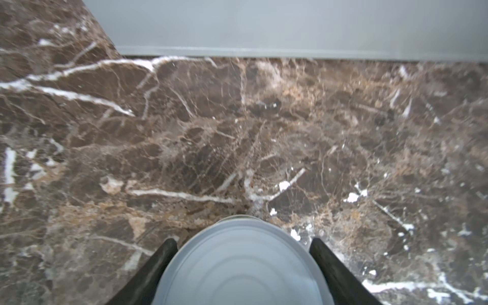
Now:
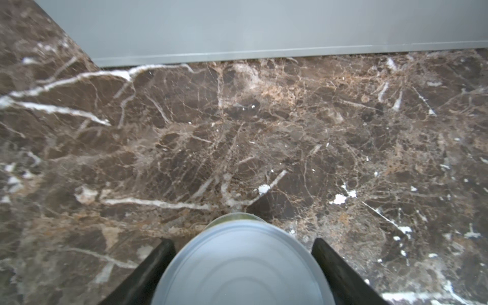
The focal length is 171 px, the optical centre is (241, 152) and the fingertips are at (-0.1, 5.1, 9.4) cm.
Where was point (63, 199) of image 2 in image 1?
[88, 188]
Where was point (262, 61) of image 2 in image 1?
[284, 60]
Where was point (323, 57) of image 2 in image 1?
[341, 61]
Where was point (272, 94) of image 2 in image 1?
[292, 94]
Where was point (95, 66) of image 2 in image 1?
[117, 54]
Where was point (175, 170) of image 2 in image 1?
[200, 164]
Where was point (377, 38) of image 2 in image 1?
[394, 47]
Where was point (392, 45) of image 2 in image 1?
[404, 54]
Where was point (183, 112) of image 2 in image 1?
[207, 107]
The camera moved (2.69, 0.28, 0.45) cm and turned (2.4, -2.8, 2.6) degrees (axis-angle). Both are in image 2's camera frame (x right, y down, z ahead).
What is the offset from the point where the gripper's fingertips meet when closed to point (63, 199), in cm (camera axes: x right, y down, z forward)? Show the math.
Same point in image 1: (88, 188)
Lens distortion: small
Corrected for the turn = (88, 188) rotated by (-2.4, 2.8, -2.6) degrees = (103, 200)
Shift in x = 103 - 63 = 40 px
Pixels from centre = 103 - 241 = -138 px
Depth = (focal length * move right - pixels from centre * move ahead) / shift = (171 * 2.69 - (-138) * 0.45) / 40 = (459.99 - (-62.1)) / 40 = 522.09 / 40 = 13.1 cm
Right of the camera ≈ -13.8 cm
Down from the camera ≈ 3.4 cm
Offset = (right, down, depth) - fingertips = (-13.8, 3.4, 13.1) - (-0.1, 5.1, 9.4) = (-13.7, -1.7, 3.7) cm
Is that point where the fingertips would close? no
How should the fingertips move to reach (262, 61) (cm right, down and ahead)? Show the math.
Same point in image 1: (284, 60)
Lens distortion: small
Corrected for the turn = (284, 60) rotated by (-2.4, 2.8, -2.6) degrees = (288, 66)
Shift in x = 288 - 262 = 26 px
Pixels from centre = 288 - 241 = 47 px
Depth = (focal length * move right - pixels from centre * move ahead) / shift = (171 * 2.69 - 47 * 0.45) / 26 = (459.99 - 21.15) / 26 = 438.84 / 26 = 16.9 cm
Right of the camera ≈ 2.0 cm
Down from the camera ≈ -8.4 cm
Offset = (right, down, depth) - fingertips = (2.0, -8.4, 16.9) - (-0.1, 5.1, 9.4) = (2.1, -13.5, 7.5) cm
Is that point where the fingertips would close? no
